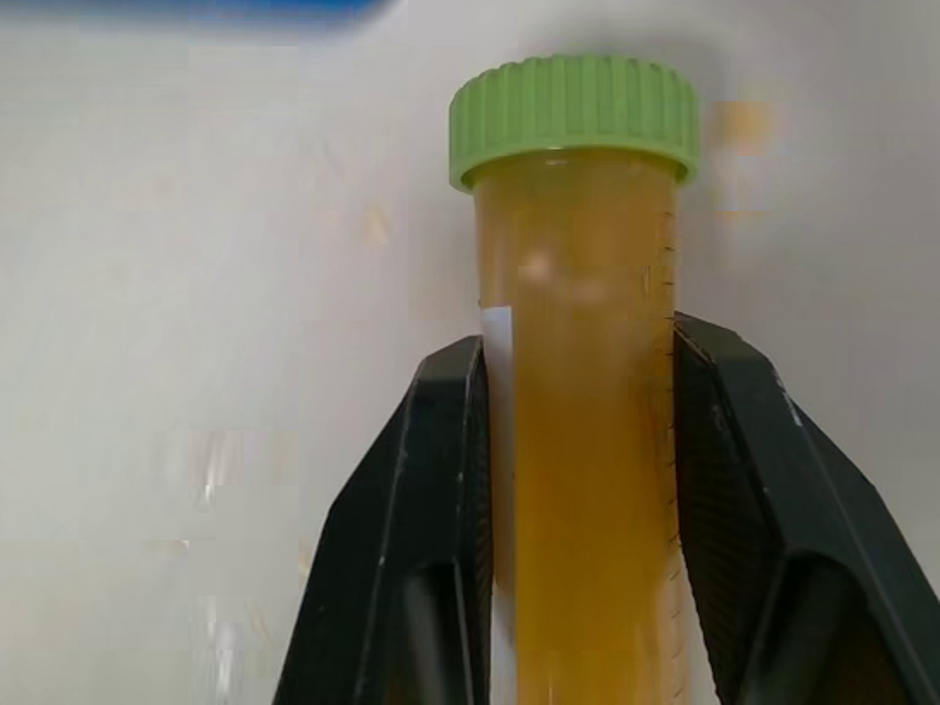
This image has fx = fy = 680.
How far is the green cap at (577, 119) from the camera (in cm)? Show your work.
True span: about 3.2 cm
Edge pixels: (449, 125), (696, 115)
Span in the image = sqrt((696 - 449)^2 + (125 - 115)^2) = 247 px
Distance from the camera = focal length * true span / span in the image = 680 * 3.2 / 247 = 8.8 cm
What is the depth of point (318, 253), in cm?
11.8
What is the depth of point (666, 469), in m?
0.085
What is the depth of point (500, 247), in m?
0.087
